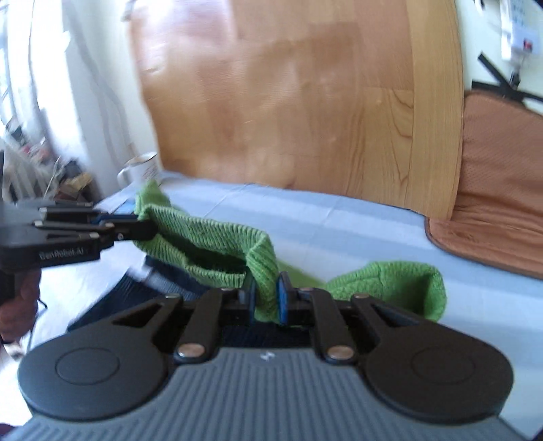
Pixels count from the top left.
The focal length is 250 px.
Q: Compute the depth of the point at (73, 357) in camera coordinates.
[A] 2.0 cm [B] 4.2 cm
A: [B]
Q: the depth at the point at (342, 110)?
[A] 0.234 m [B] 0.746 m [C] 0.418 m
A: [C]
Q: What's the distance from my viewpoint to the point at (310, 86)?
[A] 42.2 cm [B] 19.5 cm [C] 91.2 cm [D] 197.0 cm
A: [A]
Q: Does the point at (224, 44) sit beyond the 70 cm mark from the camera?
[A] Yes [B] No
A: [B]
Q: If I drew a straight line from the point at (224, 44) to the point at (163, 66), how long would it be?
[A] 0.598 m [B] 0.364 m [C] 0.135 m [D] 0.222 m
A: [D]
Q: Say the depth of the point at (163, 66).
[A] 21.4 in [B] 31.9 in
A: [A]
